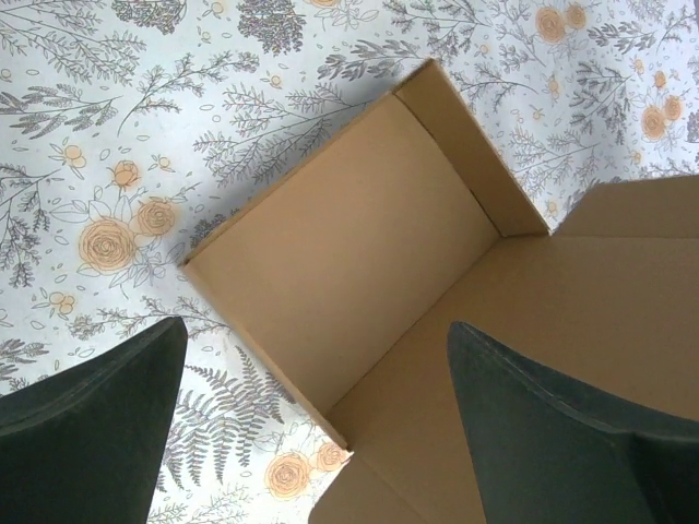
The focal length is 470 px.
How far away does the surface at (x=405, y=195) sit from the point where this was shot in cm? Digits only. 43.2
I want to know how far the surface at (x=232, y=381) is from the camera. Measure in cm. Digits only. 37.5
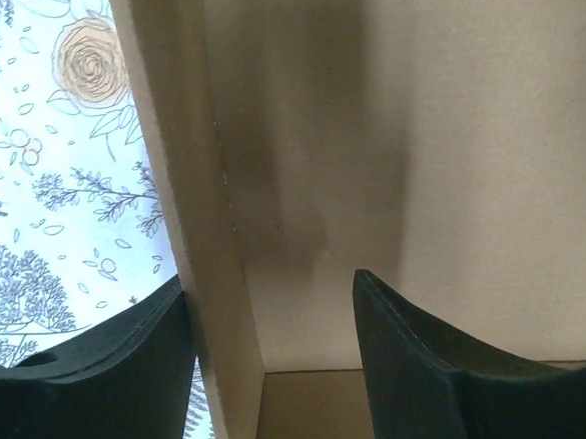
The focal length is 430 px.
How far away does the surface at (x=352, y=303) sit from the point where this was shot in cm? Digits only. 18.5
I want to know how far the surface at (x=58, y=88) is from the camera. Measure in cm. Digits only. 19.1
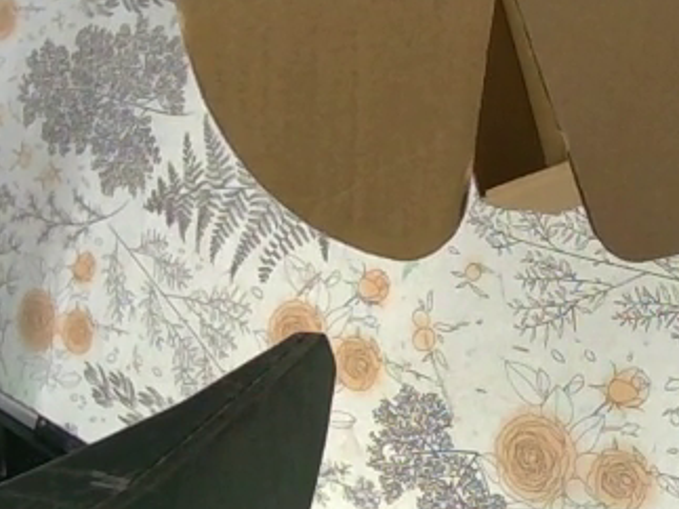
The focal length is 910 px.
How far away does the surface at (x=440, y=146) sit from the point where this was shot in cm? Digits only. 17.2
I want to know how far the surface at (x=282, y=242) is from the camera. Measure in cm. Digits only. 49.7
